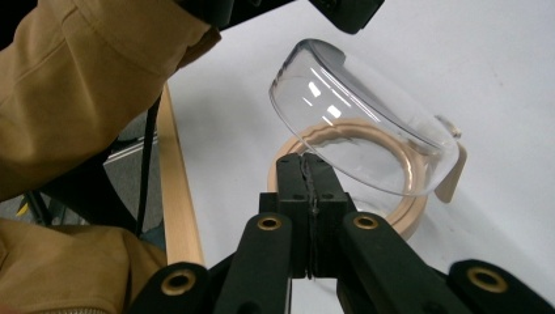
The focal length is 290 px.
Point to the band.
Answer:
[410,200]

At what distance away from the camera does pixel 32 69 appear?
21.2cm

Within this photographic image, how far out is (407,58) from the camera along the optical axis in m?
0.324

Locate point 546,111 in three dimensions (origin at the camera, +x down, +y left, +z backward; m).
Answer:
(-0.038, -0.231, -0.243)

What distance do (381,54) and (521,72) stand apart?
0.446 ft

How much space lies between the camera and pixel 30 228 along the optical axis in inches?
9.77

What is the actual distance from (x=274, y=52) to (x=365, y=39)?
12.0cm

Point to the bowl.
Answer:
(354, 123)

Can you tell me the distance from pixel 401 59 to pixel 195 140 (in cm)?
25.0

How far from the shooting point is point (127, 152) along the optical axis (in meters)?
1.156

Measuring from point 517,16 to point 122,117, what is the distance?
44.0cm

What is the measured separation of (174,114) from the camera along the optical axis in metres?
0.349

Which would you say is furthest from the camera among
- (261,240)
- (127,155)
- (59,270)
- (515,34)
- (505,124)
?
(127,155)

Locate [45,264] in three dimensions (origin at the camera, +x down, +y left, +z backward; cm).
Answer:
(7.9, 16.9, -20.6)

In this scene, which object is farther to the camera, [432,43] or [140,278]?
[432,43]

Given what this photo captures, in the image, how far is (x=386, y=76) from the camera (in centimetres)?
31.2

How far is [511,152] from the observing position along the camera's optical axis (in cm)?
22.7

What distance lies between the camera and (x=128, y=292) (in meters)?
0.240

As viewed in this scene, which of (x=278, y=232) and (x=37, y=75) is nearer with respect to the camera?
(x=278, y=232)

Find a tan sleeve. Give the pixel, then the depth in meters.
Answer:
(98, 79), 0.217 meters
